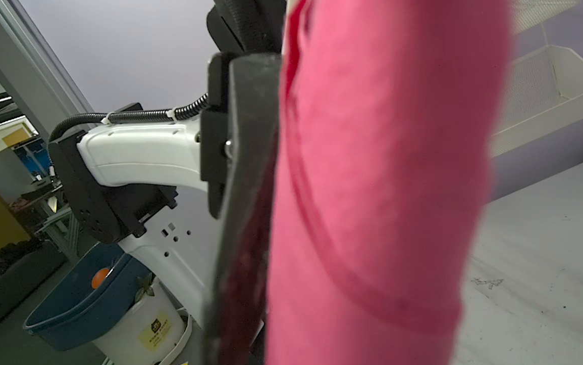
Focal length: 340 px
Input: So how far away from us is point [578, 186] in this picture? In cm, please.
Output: 55.6 cm
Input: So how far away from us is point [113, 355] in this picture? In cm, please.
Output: 77.5 cm
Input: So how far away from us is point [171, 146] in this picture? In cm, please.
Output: 31.0 cm
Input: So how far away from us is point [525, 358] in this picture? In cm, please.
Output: 41.0 cm
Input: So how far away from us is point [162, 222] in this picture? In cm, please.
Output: 43.6 cm
